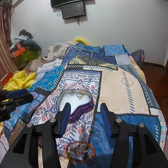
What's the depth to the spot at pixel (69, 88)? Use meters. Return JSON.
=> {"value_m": 0.299}
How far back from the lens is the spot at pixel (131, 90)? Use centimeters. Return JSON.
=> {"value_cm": 24.2}
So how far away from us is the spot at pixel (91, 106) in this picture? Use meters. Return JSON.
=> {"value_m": 0.205}
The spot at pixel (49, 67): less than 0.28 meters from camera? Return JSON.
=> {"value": false}
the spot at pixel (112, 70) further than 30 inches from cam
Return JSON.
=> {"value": false}
